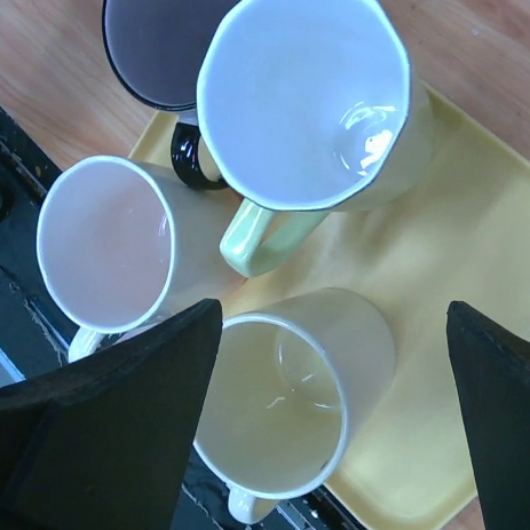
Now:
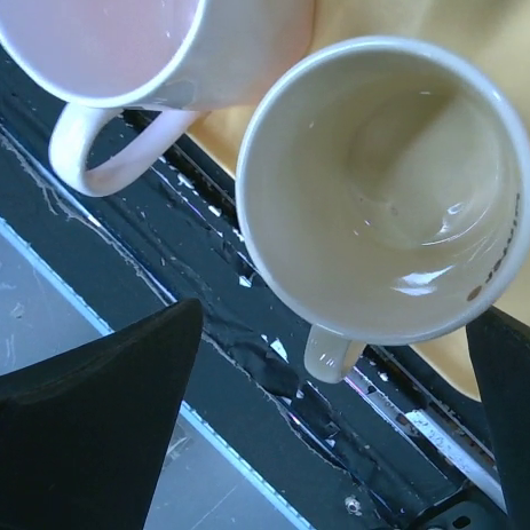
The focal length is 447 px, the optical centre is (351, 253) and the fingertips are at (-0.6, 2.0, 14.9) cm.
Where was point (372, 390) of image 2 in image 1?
[307, 526]
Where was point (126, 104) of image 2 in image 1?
[126, 330]
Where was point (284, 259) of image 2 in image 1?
[215, 435]
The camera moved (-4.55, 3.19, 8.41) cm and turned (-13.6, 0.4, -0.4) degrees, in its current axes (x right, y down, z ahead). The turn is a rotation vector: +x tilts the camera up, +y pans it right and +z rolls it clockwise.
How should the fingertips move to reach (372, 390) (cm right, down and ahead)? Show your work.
Same point in image 1: (307, 526)
Lens distortion: small
With the camera's turn undone = (307, 526) rotated by (13.6, -0.4, 0.4) degrees = (307, 396)
Parallax in x = 307 - 372 = -65 px
Pixels from centre = 307 - 351 = -44 px
Depth = (focal length * move right - pixels from centre * move ahead) / parallax = (447 * (-4.55) - (-44) * 8.41) / (-65) = (-2033.85 - (-370.04)) / (-65) = -1663.81 / (-65) = 25.6 cm
Right of the camera = (x - centre x) * depth / focal length = (372 - 351) * 25.6 / 447 = 1.2 cm
Down from the camera = (y - centre y) * depth / focal length = (390 - 253) * 25.6 / 447 = 7.8 cm
Offset = (right, down, depth) - fingertips = (1.2, 7.8, 25.6) - (-0.6, 2.0, 14.9) = (1.8, 5.8, 10.7) cm
Between the fingers? no
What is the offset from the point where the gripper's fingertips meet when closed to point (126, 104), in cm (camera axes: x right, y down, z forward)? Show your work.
Same point in image 1: (126, 330)
Lens distortion: small
With the camera's turn undone = (126, 330) rotated by (13.6, -0.4, 0.4) degrees = (125, 222)
Parallax in y = 222 - 104 = 118 px
Pixels from centre = 222 - 253 = -31 px
Depth = (focal length * move down - pixels from centre * move ahead) / parallax = (447 * 3.19 - (-31) * 8.41) / 118 = (1425.93 - (-260.71)) / 118 = 1686.64 / 118 = 14.3 cm
Right of the camera = (x - centre x) * depth / focal length = (126 - 351) * 14.3 / 447 = -7.2 cm
Down from the camera = (y - centre y) * depth / focal length = (104 - 253) * 14.3 / 447 = -4.8 cm
Offset = (right, down, depth) - fingertips = (-7.2, -4.8, 14.3) - (-0.6, 2.0, 14.9) = (-6.6, -6.8, -0.6) cm
Between the fingers? no
